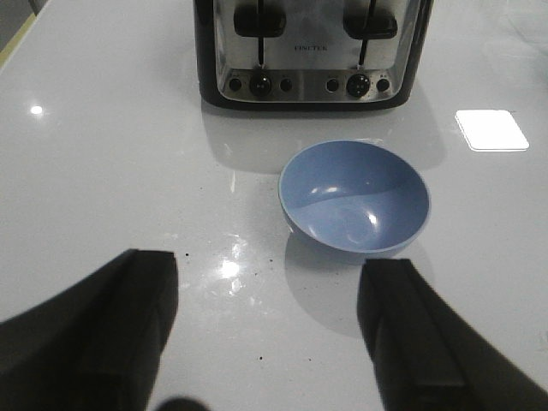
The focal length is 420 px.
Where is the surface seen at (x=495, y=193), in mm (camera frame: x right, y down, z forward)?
(236, 7, 453)

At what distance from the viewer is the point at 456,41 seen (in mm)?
669

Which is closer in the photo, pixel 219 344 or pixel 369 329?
pixel 369 329

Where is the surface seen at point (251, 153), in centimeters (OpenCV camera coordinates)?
(-2.7, -3.8, 48.5)

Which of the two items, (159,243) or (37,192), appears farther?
(37,192)

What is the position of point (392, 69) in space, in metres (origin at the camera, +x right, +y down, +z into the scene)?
(0.137, -0.136, 0.491)

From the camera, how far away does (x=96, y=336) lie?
3.22 inches

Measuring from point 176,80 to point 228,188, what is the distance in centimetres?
21.6

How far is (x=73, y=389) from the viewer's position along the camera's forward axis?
7.2 centimetres

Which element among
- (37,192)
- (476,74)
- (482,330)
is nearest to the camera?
(482,330)

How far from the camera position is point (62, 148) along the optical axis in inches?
18.99

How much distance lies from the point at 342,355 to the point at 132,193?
260 millimetres

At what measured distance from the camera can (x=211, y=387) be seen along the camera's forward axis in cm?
31.3

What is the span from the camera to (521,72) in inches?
24.15

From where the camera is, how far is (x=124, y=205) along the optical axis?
0.43m

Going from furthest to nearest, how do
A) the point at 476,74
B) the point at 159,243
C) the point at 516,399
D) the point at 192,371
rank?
the point at 476,74, the point at 159,243, the point at 192,371, the point at 516,399

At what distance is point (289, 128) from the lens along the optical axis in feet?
1.70

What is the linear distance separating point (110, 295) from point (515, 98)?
0.62m

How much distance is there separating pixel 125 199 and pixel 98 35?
1.152ft

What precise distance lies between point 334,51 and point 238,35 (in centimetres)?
10.9

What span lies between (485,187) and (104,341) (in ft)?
1.50

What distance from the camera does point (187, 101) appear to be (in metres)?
0.55

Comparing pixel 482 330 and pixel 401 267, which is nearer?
pixel 401 267
